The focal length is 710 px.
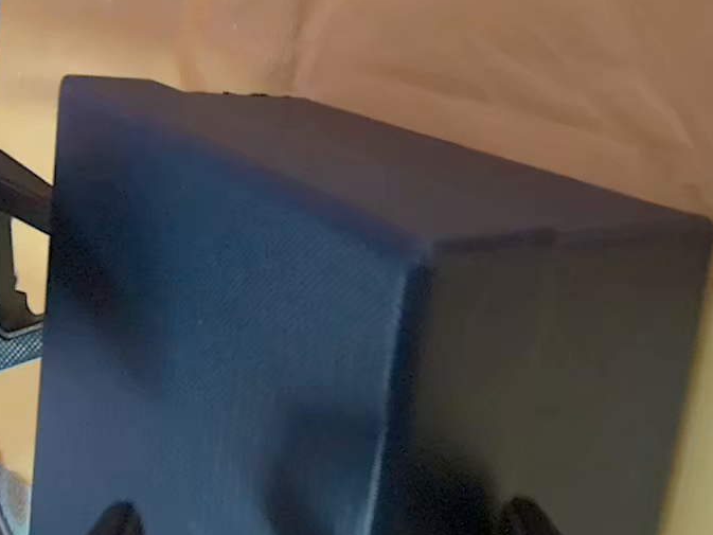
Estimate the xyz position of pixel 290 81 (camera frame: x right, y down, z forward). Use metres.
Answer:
(-0.021, -0.056, 0.221)

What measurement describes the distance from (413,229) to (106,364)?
0.084m

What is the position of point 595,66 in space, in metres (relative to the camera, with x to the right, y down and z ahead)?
(0.050, -0.040, 0.148)

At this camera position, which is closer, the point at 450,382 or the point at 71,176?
the point at 450,382

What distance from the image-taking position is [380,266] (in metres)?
0.087

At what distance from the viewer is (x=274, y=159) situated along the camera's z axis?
0.112 metres

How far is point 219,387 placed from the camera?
116 mm

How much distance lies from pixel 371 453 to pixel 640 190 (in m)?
0.085

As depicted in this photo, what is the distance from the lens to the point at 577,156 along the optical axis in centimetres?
15.5

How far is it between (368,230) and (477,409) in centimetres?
2.6

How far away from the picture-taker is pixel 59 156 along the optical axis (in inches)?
6.01

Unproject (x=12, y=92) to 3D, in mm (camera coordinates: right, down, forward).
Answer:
(-166, -79, 327)

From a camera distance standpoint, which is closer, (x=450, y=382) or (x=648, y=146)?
(x=450, y=382)

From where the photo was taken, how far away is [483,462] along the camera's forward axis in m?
0.100

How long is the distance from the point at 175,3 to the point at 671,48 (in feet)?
0.632

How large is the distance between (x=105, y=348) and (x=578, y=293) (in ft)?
0.301

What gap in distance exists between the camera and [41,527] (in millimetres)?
181

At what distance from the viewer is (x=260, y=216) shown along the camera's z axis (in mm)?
104

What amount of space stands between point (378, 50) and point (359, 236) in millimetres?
115

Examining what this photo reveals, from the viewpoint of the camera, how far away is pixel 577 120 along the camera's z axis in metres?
0.153
